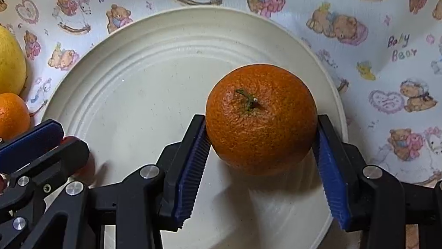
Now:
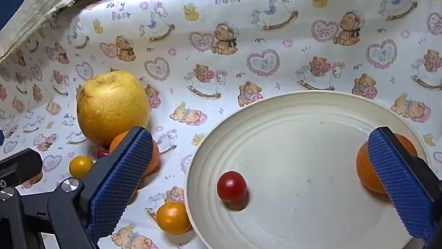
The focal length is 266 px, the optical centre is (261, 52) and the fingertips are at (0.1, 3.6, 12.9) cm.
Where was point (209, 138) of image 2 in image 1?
[60, 91]
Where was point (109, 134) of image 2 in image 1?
out of view
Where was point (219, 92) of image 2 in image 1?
[88, 24]
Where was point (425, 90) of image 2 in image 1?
out of view
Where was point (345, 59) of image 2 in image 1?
out of view
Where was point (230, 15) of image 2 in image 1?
out of view
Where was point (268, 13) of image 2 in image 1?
out of view
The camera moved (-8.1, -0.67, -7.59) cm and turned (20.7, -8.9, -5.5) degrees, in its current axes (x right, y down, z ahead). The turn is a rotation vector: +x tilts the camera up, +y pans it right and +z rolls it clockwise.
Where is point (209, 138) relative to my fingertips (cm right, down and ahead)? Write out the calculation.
Match in image 1: (60, 91)
Lens distortion: too large to triangulate
Depth ≈ 23.3 cm
Right of the camera ≈ -4.7 cm
Down from the camera ≈ 7.9 cm
Offset = (right, down, depth) - fingertips = (-4.7, 7.9, 23.3) - (0.1, 3.6, 12.9) = (-4.8, 4.3, 10.4) cm
Would the fingertips close on that exact spot? no
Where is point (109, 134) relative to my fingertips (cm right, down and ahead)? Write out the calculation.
Match in image 1: out of view, so can't triangulate
Depth ≈ 23.0 cm
Right of the camera ≈ -15.5 cm
Down from the camera ≈ 8.4 cm
Offset = (right, down, depth) - fingertips = (-15.5, 8.4, 23.0) - (0.1, 3.6, 12.9) = (-15.6, 4.8, 10.1) cm
Would the fingertips close on that exact spot? no
